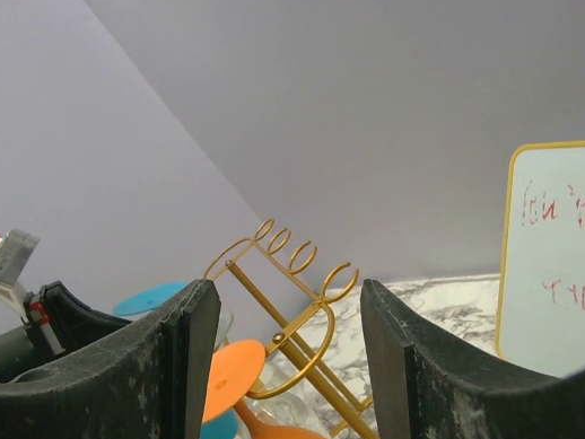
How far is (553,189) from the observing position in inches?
19.04

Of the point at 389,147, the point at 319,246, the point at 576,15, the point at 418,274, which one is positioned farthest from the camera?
the point at 319,246

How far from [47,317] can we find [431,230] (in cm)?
60.4

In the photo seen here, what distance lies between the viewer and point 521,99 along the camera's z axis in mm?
541

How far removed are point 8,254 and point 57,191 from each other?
0.50 metres

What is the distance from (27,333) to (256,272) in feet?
2.25

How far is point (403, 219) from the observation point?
791 millimetres

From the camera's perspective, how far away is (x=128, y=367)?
78mm

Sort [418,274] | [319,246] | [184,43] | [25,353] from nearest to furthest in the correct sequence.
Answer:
[25,353], [184,43], [418,274], [319,246]

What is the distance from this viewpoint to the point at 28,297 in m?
0.37

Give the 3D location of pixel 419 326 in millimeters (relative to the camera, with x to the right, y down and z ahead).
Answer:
(28, 24, 97)

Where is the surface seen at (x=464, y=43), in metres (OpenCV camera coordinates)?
(0.210, -0.214, 0.536)

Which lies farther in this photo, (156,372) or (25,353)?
(25,353)

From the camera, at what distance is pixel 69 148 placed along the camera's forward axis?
0.83 metres

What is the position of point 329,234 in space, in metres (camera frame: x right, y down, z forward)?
(0.079, 0.031, 0.943)

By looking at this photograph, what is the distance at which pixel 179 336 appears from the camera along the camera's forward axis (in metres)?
0.10

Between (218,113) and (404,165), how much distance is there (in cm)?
38.9

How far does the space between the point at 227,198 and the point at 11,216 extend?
42.3 cm

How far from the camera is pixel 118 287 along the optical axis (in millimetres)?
836

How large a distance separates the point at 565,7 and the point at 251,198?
2.294 feet

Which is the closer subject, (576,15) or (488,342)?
(576,15)

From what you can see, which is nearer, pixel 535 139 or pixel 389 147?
pixel 535 139

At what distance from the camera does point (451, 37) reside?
541 millimetres
